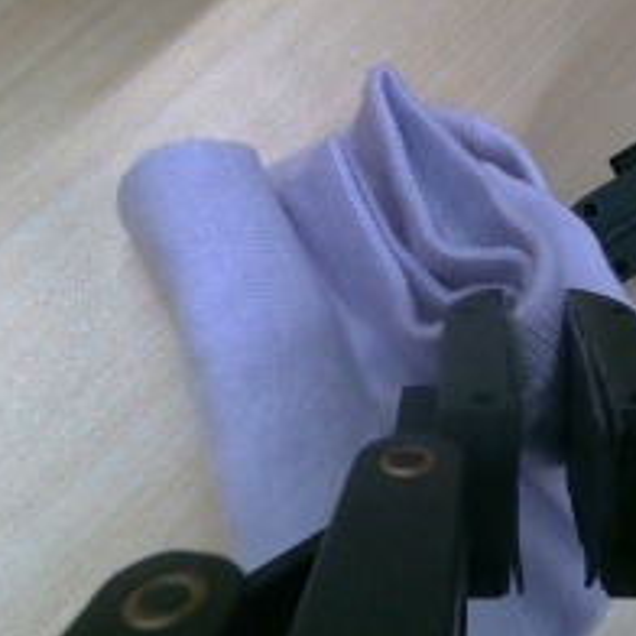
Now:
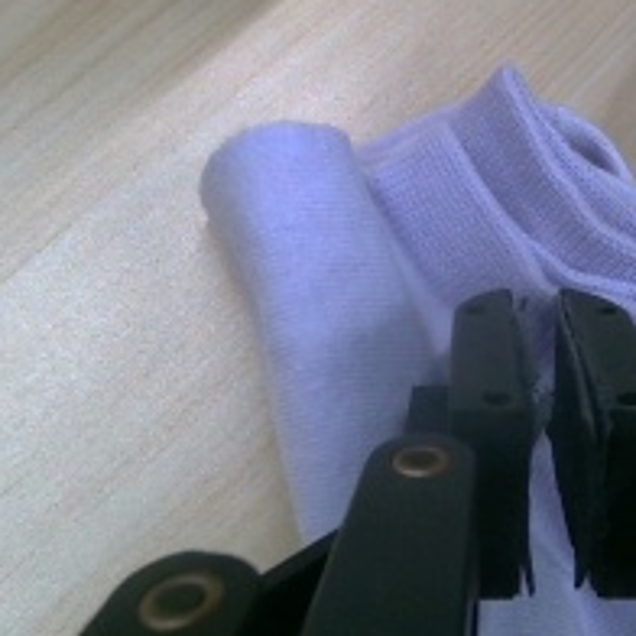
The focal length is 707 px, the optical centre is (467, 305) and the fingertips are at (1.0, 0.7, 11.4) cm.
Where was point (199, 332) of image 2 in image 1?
[127, 348]
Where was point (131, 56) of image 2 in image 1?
[52, 78]
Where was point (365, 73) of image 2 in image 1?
[289, 87]
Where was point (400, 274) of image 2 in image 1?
[313, 279]
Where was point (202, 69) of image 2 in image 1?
[125, 88]
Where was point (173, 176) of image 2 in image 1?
[98, 196]
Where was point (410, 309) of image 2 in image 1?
[323, 312]
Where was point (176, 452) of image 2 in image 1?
[107, 465]
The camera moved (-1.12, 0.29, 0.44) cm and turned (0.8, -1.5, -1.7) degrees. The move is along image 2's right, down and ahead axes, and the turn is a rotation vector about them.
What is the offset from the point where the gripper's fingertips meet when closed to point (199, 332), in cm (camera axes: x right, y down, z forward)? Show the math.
Same point in image 1: (127, 348)
Lens distortion: small
Corrected for the turn = (127, 348) rotated by (-0.8, 1.5, 1.7) degrees = (148, 348)
Disparity in x = 148 − 199 = -51 px
Pixels from centre = 148 − 467 = -319 px
Depth = (focal length × move right − pixels from centre × move ahead) ÷ disparity = (707 × (-1.12) − (-319) × 0.44) ÷ (-51) = (-791.84 − (-140.36)) ÷ (-51) = -651.48 ÷ (-51) = 12.8 cm
Right of the camera = (x − centre x) × depth ÷ focal length = (199 − 467) × 12.8 ÷ 707 = -4.9 cm
Down from the camera = (y − centre y) × depth ÷ focal length = (332 − 305) × 12.8 ÷ 707 = 0.5 cm
Offset = (right, down, depth) − fingertips = (-4.9, 0.5, 12.8) − (1.0, 0.7, 11.4) = (-5.9, -0.2, 1.4) cm
Between the fingers? no
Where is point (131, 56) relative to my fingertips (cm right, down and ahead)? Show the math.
Same point in image 1: (52, 78)
Lens distortion: small
Corrected for the turn = (52, 78) rotated by (-0.8, 1.5, 1.7) degrees = (85, 80)
Disparity in x = 85 − 131 = -46 px
Pixels from centre = 85 − 467 = -382 px
Depth = (focal length × move right − pixels from centre × move ahead) ÷ disparity = (707 × (-1.12) − (-382) × 0.44) ÷ (-46) = (-791.84 − (-168.08)) ÷ (-46) = -623.76 ÷ (-46) = 13.6 cm
Right of the camera = (x − centre x) × depth ÷ focal length = (131 − 467) × 13.6 ÷ 707 = -6.5 cm
Down from the camera = (y − centre y) × depth ÷ focal length = (56 − 305) × 13.6 ÷ 707 = -4.8 cm
Offset = (right, down, depth) − fingertips = (-6.5, -4.8, 13.6) − (1.0, 0.7, 11.4) = (-7.5, -5.5, 2.2) cm
Between the fingers? no
